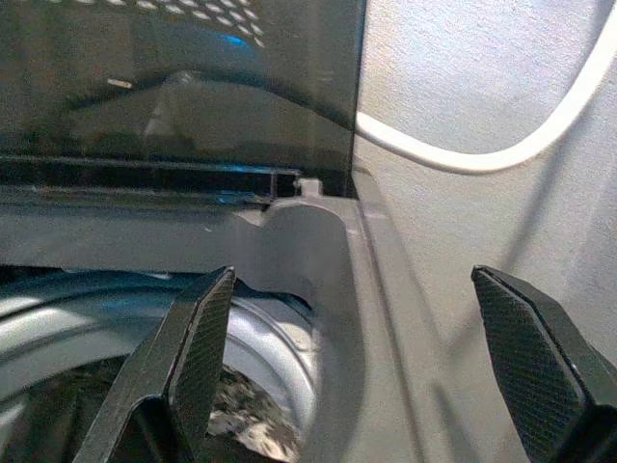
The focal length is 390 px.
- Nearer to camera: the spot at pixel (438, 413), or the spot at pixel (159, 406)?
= spot at pixel (159, 406)
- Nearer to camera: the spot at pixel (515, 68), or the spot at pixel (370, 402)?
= spot at pixel (370, 402)
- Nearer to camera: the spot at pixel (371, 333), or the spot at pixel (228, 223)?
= spot at pixel (371, 333)
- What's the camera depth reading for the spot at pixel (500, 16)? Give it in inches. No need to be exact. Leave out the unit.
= 16
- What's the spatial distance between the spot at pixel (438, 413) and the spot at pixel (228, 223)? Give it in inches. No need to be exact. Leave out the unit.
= 8
